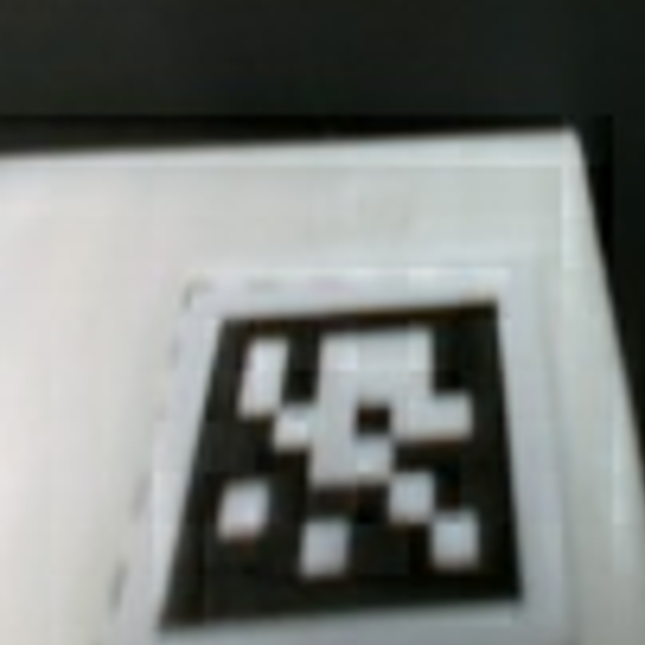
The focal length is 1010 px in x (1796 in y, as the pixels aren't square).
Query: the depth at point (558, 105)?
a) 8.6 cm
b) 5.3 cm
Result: a) 8.6 cm
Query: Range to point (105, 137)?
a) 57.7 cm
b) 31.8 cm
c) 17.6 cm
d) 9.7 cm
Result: d) 9.7 cm
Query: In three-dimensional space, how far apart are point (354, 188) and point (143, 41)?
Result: 2.1 cm
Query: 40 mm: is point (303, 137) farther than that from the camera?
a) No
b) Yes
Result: b) Yes
